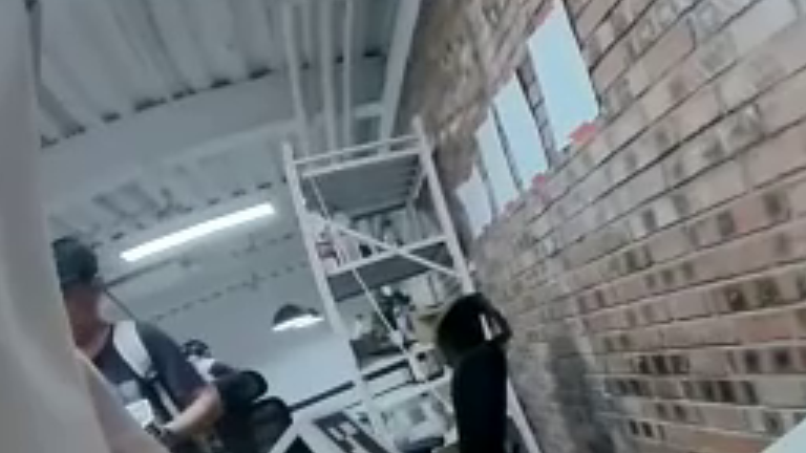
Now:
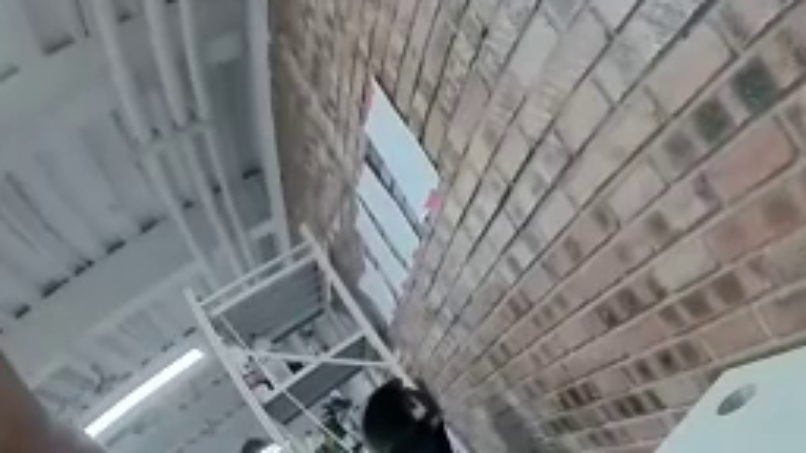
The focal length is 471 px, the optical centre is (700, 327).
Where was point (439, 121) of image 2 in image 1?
[621, 57]
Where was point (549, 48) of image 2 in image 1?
[782, 25]
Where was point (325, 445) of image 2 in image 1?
[374, 332]
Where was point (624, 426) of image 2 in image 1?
[701, 407]
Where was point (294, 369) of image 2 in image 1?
[365, 252]
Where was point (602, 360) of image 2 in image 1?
[708, 338]
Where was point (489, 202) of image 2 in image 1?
[647, 152]
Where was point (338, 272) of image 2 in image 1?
[438, 172]
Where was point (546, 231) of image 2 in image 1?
[702, 198]
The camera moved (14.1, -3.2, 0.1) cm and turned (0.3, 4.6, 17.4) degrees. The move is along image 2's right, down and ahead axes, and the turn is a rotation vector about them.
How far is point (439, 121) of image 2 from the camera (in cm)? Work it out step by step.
In image 1: (621, 57)
Lens distortion: too large to triangulate
Depth by eye: about 79.9 cm
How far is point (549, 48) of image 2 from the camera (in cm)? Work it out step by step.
In image 1: (782, 25)
Lens distortion: too large to triangulate
Depth by eye: about 56.6 cm
